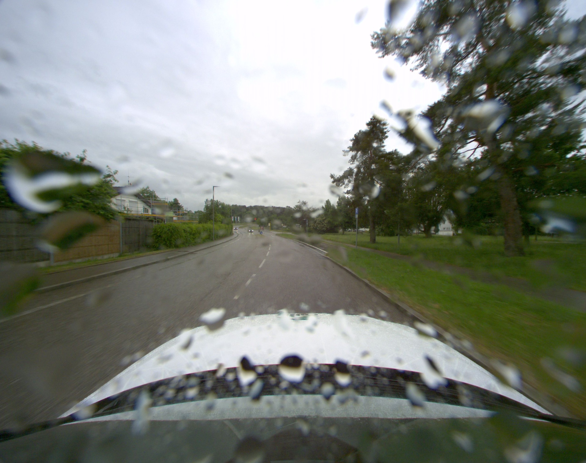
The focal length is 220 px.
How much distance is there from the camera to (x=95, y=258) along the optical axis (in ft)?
39.8

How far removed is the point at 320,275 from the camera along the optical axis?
7.45 meters

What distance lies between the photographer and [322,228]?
49.4 meters

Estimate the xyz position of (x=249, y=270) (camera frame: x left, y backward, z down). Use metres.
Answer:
(1.87, -8.65, 1.58)

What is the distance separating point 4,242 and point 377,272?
43.0ft

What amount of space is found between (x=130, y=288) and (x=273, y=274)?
4.21 m

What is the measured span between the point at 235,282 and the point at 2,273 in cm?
786

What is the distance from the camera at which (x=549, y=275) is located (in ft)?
21.8

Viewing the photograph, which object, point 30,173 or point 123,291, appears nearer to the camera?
point 123,291

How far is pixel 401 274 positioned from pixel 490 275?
10.0 ft

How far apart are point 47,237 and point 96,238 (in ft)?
9.73

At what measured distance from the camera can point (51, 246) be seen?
9620mm

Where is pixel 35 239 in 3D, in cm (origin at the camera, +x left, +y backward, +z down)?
(1062, -891, 35)

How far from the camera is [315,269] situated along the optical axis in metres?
8.59

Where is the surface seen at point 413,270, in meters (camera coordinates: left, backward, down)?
(-4.02, -7.55, 1.37)

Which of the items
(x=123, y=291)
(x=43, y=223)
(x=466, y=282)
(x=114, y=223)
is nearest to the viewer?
(x=466, y=282)

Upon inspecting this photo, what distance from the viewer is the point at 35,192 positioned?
30.6ft

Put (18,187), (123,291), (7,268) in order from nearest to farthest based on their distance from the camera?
(123,291), (7,268), (18,187)

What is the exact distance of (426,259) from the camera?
11644mm

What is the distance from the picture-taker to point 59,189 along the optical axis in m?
10.2

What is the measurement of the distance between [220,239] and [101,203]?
85.4 ft

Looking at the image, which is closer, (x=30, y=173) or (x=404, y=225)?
(x=30, y=173)

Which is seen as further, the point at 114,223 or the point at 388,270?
the point at 114,223
